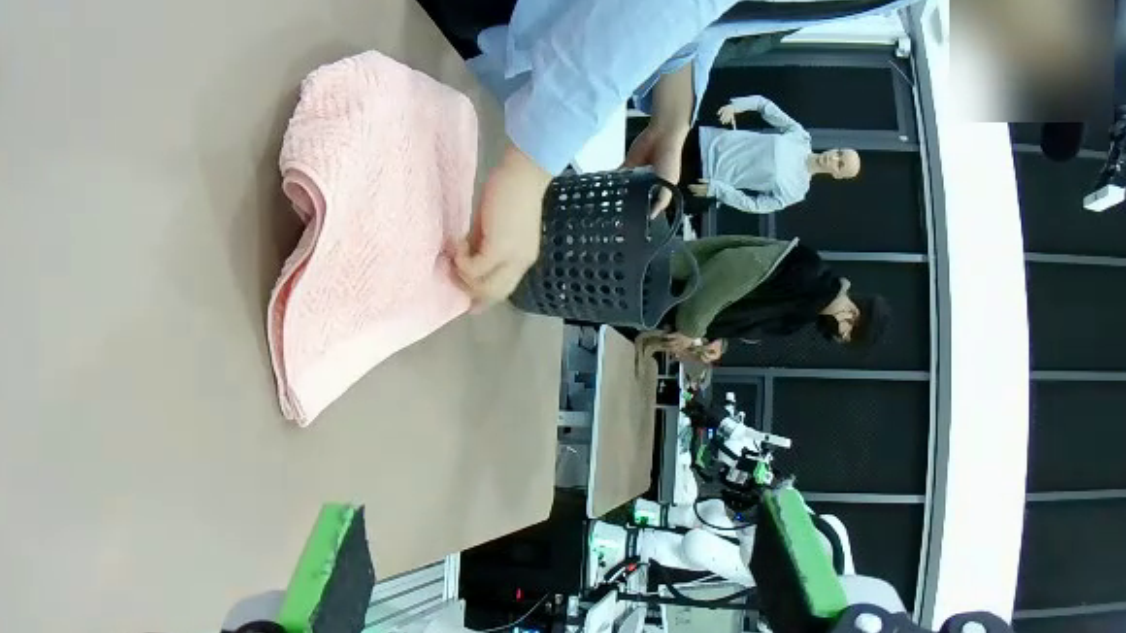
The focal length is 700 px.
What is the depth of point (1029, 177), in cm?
422.3
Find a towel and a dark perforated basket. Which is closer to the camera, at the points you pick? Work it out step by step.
Towel: pixel (379, 146), depth ≈ 54.6 cm
Dark perforated basket: pixel (602, 266), depth ≈ 89.4 cm
Comparison: 54.6 < 89.4
Answer: towel
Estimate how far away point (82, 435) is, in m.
0.32
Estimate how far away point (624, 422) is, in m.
2.48
